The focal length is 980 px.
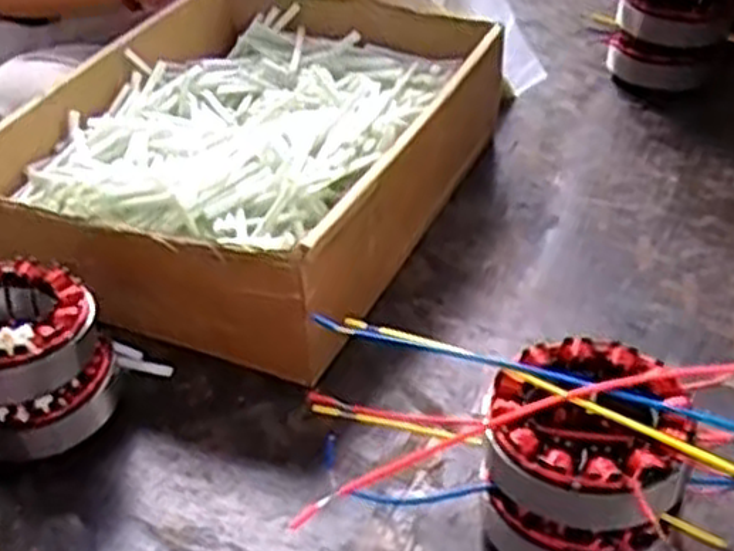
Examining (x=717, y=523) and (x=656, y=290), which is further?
(x=656, y=290)

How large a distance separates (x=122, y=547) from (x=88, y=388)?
0.272ft

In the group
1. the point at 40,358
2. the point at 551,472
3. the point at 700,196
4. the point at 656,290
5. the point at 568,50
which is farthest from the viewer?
the point at 568,50

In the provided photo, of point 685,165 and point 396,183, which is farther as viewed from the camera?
point 685,165

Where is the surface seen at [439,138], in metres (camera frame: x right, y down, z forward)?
(0.045, -0.084, 0.604)

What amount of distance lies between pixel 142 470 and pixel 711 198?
0.417 metres

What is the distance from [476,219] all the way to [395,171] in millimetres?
124

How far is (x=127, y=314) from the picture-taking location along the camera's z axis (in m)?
0.559

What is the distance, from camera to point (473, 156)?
69.7cm

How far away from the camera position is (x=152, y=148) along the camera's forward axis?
590 millimetres

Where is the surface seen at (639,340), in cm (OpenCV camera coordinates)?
(15.5, 3.7, 55.6)

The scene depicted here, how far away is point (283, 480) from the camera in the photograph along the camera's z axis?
0.477m

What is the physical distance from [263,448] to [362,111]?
9.02 inches

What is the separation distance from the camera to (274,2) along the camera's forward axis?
2.475ft

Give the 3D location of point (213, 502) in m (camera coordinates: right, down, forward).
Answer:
(-0.075, 0.110, 0.470)

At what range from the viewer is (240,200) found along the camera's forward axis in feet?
1.781

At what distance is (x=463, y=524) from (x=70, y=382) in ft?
0.657

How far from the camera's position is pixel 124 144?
59.4 centimetres

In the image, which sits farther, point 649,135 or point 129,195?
point 649,135

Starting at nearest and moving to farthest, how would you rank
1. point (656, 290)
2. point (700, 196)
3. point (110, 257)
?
point (110, 257) < point (656, 290) < point (700, 196)

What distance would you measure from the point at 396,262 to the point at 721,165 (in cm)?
25.9

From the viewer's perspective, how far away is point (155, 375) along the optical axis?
541 millimetres

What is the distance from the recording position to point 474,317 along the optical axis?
576 mm
